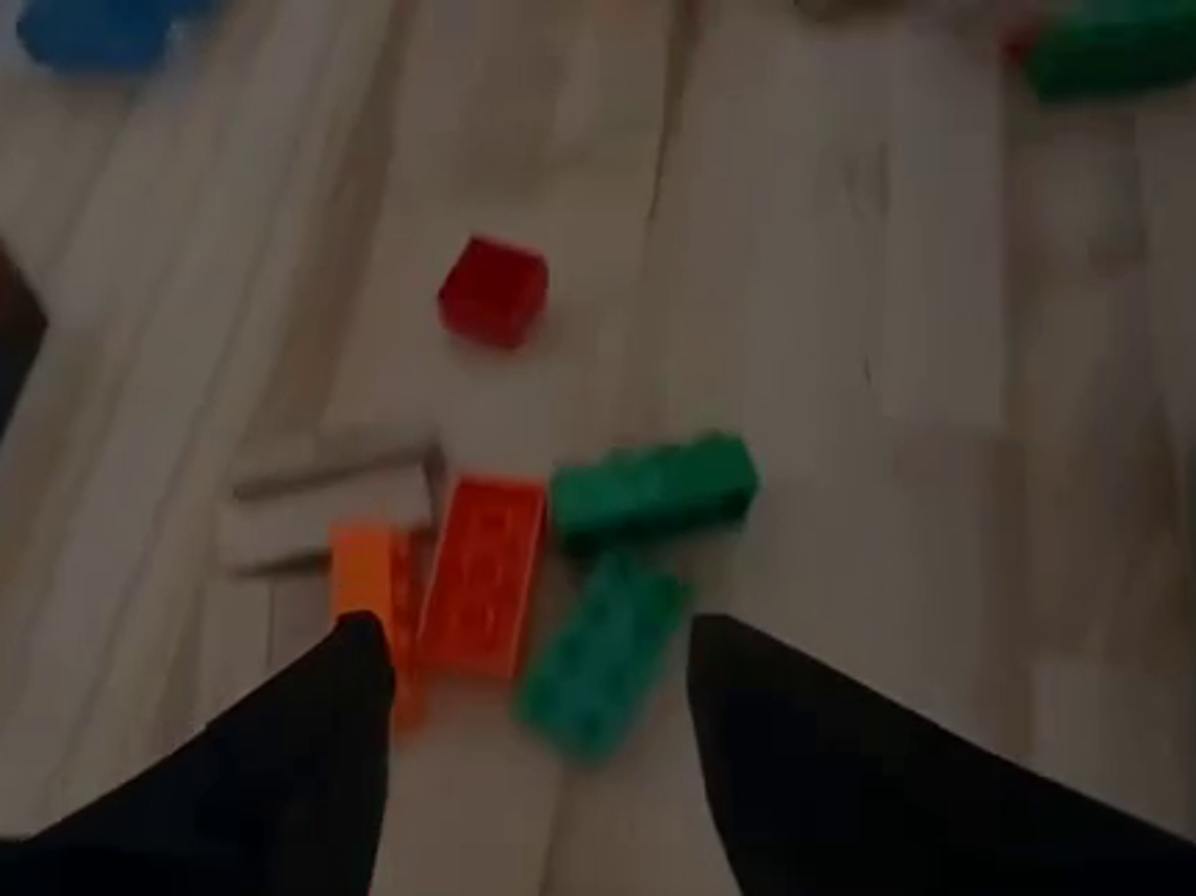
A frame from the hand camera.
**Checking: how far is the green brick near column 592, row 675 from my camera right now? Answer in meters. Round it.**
0.27 m

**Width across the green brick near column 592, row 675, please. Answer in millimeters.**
32 mm

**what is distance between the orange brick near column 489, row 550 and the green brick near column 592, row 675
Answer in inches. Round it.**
2 in

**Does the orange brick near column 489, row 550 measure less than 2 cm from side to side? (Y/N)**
N

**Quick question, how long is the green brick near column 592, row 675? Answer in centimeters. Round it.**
6 cm

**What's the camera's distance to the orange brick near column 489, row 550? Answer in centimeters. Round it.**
29 cm

